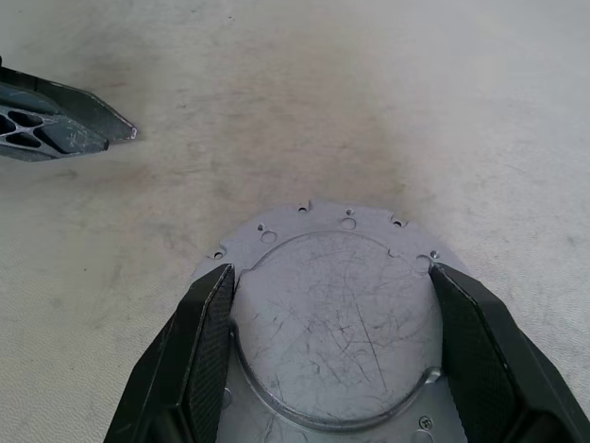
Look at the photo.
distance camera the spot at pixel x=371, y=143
Roughly 6.5 inches

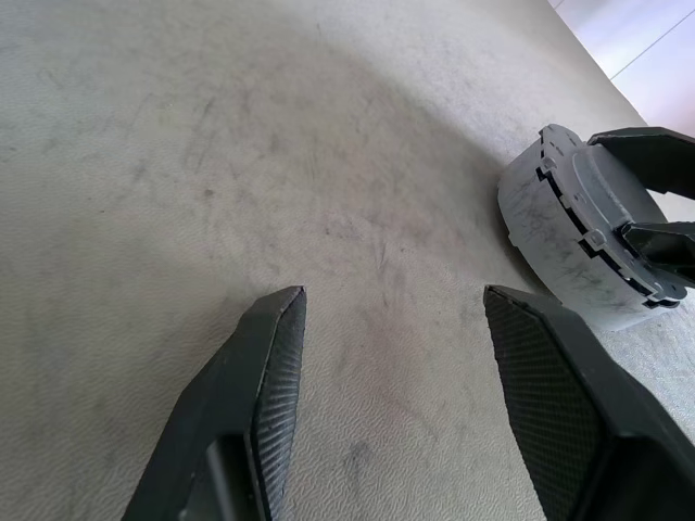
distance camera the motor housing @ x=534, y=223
Roughly 5.1 inches

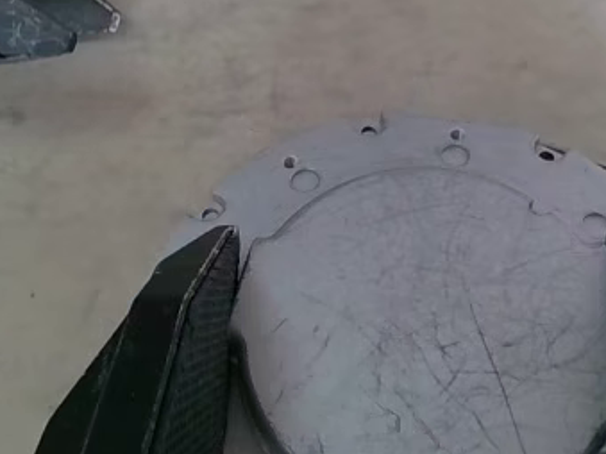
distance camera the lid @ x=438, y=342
Roughly 3.8 inches

